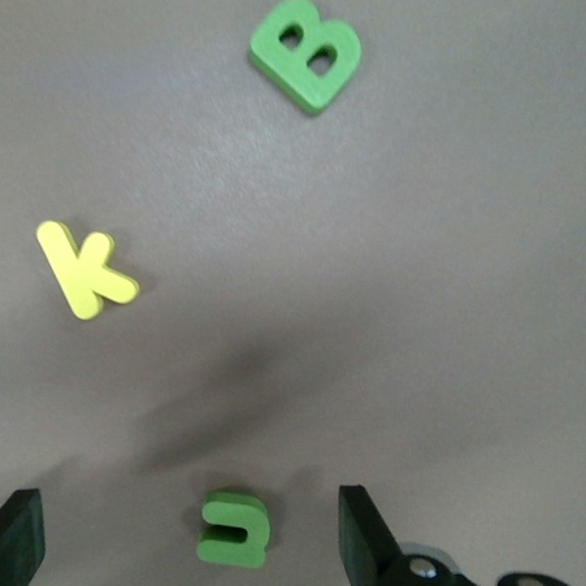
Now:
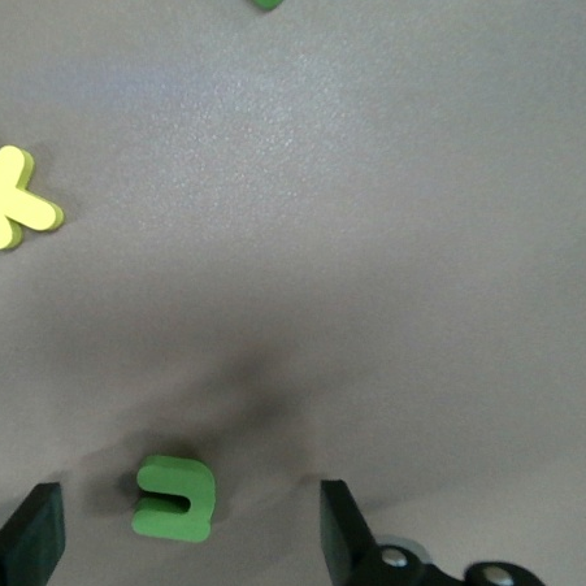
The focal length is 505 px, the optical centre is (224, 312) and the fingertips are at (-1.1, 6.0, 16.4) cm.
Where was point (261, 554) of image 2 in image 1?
[308, 576]
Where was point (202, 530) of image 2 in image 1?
[258, 557]
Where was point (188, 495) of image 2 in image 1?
[246, 527]
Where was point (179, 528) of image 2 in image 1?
[239, 555]
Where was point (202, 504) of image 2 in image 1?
[257, 534]
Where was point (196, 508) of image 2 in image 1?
[253, 538]
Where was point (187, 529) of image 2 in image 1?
[245, 556]
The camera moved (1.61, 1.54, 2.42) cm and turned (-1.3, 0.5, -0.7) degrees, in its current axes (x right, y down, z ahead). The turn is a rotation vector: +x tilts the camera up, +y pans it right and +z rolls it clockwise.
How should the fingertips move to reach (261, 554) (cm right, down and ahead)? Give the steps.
Same point in image 1: (308, 576)
Lens distortion: small
Corrected for the turn = (308, 576) rotated by (1.3, -0.5, 0.7) degrees = (299, 562)
Parallax in x = 299 − 261 = 38 px
Pixels from centre = 299 − 224 = 75 px
Depth = (focal length × move right − pixels from centre × move ahead) / parallax = (505 × 1.61 − 75 × 2.42) / 38 = (813.05 − 181.5) / 38 = 631.55 / 38 = 16.6 cm
Right of the camera = (x − centre x) × depth / focal length = (261 − 224) × 16.6 / 505 = 1.2 cm
Down from the camera = (y − centre y) × depth / focal length = (554 − 312) × 16.6 / 505 = 8.0 cm
From the fingertips = (right, down, depth) − fingertips = (1.2, 8.0, 16.6) − (-1.1, 6.0, 16.4) = (2.3, 2.0, 0.2) cm
Between the fingers? no
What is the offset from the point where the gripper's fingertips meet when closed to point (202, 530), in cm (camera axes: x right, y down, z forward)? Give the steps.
Same point in image 1: (258, 557)
Lens distortion: small
Corrected for the turn = (258, 557) rotated by (1.3, -0.5, 0.7) degrees = (250, 543)
Parallax in x = 250 − 202 = 48 px
Pixels from centre = 250 − 224 = 26 px
Depth = (focal length × move right − pixels from centre × move ahead) / parallax = (505 × 1.61 − 26 × 2.42) / 48 = (813.05 − 62.92) / 48 = 750.13 / 48 = 15.6 cm
Right of the camera = (x − centre x) × depth / focal length = (202 − 224) × 15.6 / 505 = -0.7 cm
Down from the camera = (y − centre y) × depth / focal length = (530 − 312) × 15.6 / 505 = 6.7 cm
From the fingertips = (right, down, depth) − fingertips = (-0.7, 6.7, 15.6) − (-1.1, 6.0, 16.4) = (0.4, 0.7, -0.8) cm
Between the fingers? yes
